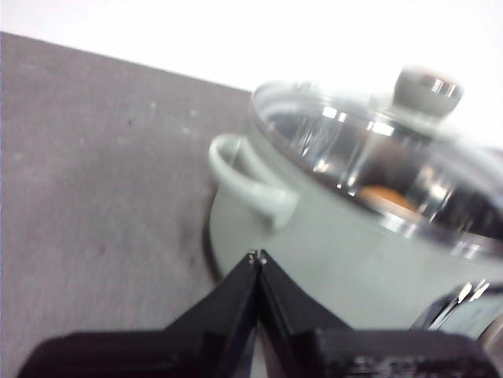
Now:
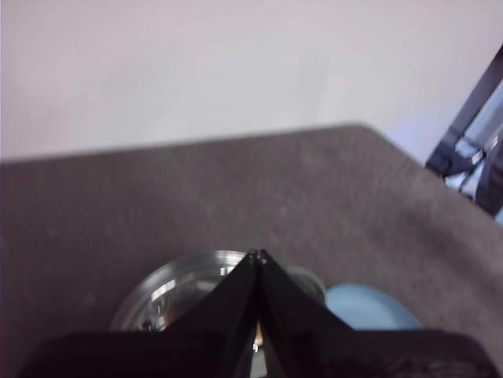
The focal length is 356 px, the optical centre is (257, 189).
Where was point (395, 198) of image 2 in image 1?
out of view
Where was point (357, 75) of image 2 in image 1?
out of view
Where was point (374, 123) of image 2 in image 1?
out of view
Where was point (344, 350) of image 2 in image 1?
on the gripper
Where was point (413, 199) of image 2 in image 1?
out of view
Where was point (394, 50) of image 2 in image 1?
out of view
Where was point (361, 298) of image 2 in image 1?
out of view
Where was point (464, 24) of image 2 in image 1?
out of view
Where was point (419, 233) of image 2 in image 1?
out of view
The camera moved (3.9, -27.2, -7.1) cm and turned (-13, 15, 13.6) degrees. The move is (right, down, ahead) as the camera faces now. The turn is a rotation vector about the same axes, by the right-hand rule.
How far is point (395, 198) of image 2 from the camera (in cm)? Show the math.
In image 1: out of view, so can't triangulate
Depth ≈ 88.5 cm
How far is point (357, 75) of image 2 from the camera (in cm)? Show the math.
In image 1: out of view, so can't triangulate
Depth ≈ 102.2 cm
